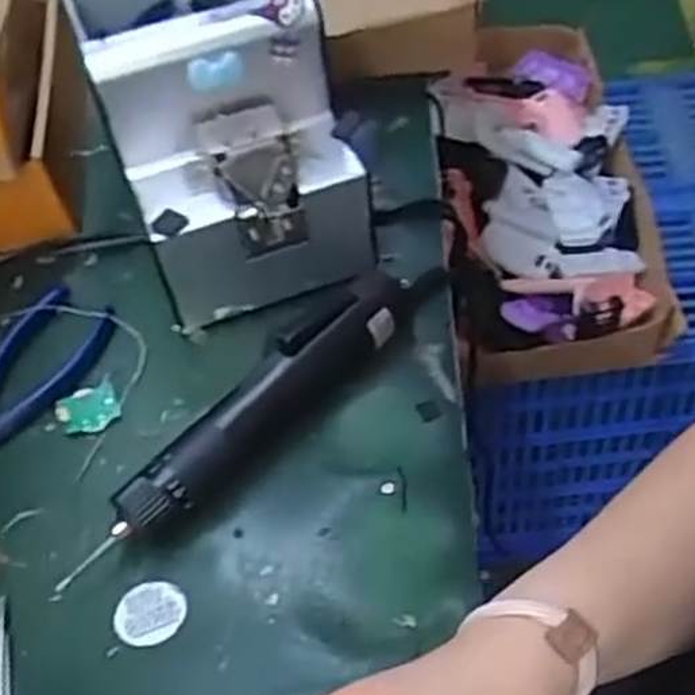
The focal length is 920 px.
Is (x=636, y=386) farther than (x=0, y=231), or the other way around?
(x=636, y=386)

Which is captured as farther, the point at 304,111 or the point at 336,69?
the point at 336,69

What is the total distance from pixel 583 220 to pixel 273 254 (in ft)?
1.803

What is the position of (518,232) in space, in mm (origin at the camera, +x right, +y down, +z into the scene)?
(181, -119, 969)

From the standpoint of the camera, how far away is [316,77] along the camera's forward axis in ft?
1.805

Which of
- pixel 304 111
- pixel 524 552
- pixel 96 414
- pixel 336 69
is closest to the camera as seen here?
pixel 96 414

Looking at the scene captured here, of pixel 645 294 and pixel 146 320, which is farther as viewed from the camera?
pixel 645 294

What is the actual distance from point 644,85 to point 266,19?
809mm

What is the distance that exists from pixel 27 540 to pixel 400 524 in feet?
0.619

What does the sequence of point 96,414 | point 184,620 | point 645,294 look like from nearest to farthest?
1. point 184,620
2. point 96,414
3. point 645,294

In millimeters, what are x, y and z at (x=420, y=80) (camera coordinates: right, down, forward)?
(56, -199, 710)

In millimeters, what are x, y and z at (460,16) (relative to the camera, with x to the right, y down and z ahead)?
(82, -232, 672)

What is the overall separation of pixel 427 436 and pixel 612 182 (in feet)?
2.059

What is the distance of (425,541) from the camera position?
46.2 cm

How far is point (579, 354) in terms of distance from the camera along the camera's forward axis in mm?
887

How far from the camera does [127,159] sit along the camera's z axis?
0.549 metres

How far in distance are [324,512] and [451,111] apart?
714 mm

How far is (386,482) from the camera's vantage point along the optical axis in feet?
1.565

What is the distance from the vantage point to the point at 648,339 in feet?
2.915

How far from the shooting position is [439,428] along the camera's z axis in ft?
1.653

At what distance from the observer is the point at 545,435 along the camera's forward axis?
1.025 metres

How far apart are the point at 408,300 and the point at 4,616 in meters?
0.274

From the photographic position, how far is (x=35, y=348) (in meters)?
0.552
